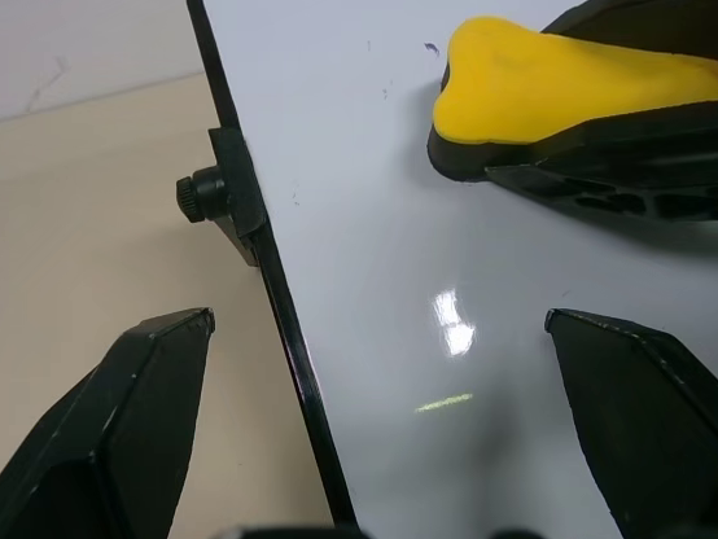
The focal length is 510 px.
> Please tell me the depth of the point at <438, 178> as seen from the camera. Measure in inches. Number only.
5
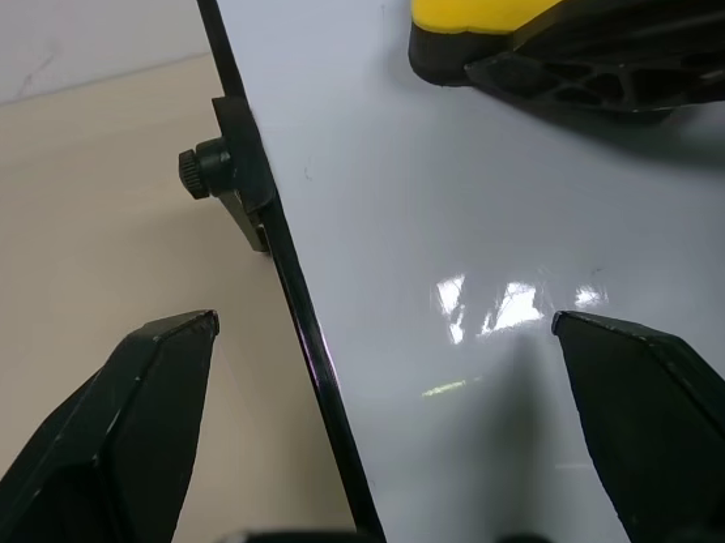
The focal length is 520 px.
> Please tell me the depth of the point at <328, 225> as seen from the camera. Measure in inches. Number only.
5
